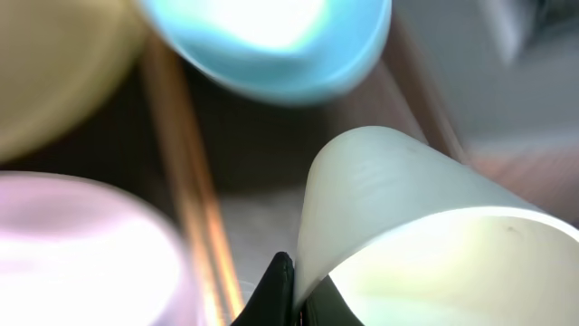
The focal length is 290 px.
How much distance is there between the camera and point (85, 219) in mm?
146

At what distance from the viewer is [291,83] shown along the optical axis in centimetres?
18.1

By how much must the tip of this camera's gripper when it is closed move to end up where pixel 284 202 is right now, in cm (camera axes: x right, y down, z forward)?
(-0.4, -0.9, 9.1)

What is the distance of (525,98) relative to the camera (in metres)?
0.27

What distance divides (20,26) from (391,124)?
0.22 meters

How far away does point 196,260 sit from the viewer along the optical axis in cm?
16.6

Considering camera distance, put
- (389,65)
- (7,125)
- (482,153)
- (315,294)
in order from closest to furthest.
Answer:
1. (315,294)
2. (7,125)
3. (389,65)
4. (482,153)

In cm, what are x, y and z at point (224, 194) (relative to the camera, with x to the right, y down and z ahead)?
(-3.9, 1.8, 17.3)

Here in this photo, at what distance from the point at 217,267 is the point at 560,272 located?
152mm

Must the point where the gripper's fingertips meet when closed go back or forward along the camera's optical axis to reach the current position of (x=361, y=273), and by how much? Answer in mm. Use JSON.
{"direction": "forward", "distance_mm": 27}

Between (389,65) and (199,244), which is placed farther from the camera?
(389,65)

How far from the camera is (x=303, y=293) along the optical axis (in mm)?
68

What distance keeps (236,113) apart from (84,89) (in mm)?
78

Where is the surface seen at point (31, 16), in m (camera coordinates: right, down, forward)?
(-0.125, -0.070, 0.139)

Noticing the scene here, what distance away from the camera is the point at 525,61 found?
0.873 feet

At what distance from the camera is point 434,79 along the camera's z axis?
22.3 centimetres

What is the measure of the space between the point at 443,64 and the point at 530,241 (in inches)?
6.75

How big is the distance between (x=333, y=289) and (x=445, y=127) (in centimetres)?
20.6

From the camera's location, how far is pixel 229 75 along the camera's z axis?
6.56 inches

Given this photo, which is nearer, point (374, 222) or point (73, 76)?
point (374, 222)

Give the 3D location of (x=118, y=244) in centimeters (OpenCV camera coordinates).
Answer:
(-9.0, 4.2, 15.1)

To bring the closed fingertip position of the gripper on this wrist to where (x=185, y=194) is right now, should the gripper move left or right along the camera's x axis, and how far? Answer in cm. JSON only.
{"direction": "left", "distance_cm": 5.9}

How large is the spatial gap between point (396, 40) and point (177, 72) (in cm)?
15.9

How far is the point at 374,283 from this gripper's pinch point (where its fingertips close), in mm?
47

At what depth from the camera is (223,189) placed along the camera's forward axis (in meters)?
0.17

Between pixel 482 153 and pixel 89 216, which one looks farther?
pixel 482 153

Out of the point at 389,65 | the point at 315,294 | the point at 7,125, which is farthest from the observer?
the point at 389,65
